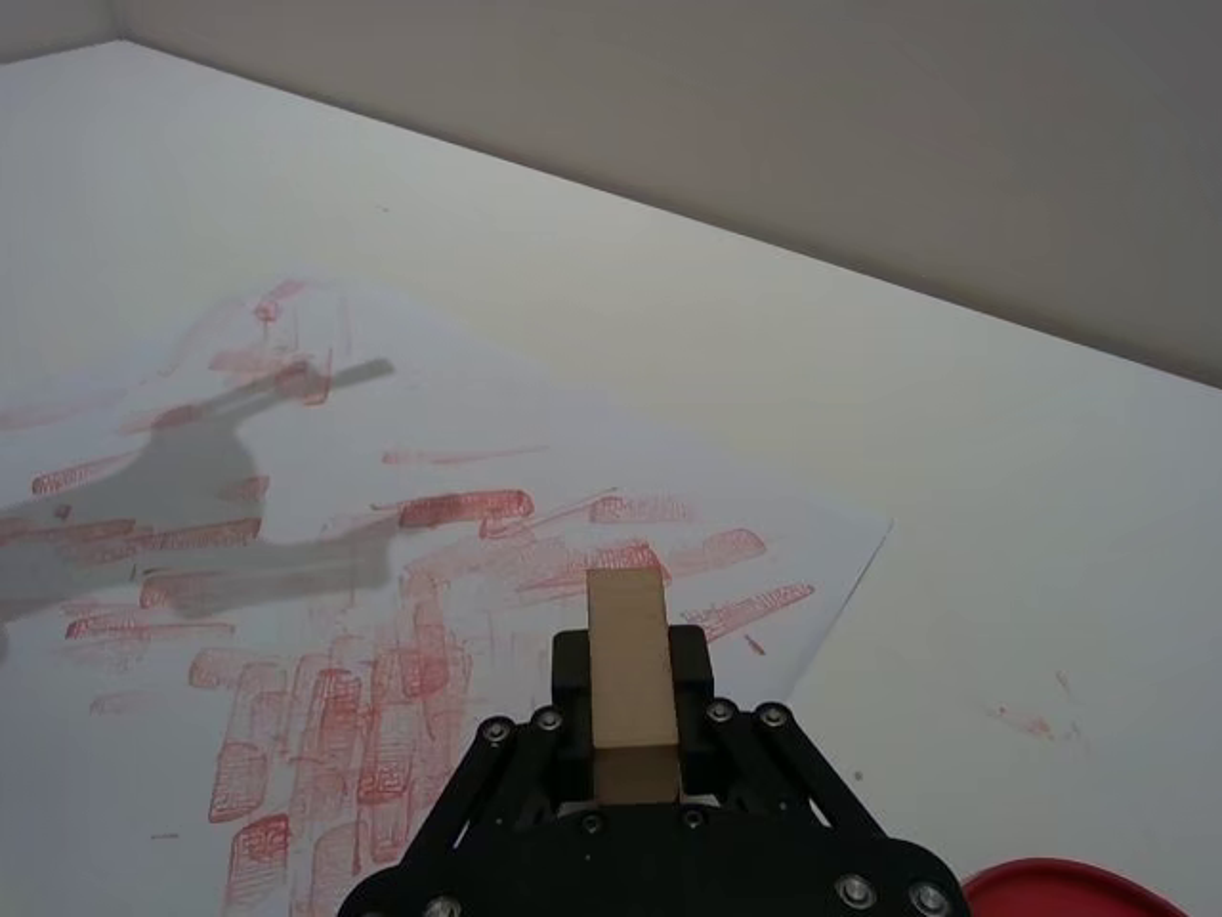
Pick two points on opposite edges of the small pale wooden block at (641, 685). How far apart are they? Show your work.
Actual size: about 1.7 cm
Edges: (588, 687), (672, 684)
Apparent size = sqrt((672 - 588)^2 + (687 - 684)^2) = 84 px
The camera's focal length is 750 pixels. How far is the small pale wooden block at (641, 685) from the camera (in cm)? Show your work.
Depth = focal length * actual size / apparent size = 750 * 1.7 / 84 = 15.2 cm
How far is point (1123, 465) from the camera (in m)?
0.25
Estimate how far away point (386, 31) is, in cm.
44.6
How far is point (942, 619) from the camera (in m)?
0.21
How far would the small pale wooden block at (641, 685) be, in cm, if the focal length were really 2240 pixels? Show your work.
Depth = focal length * actual size / apparent size = 2240 * 1.7 / 84 = 45.3 cm
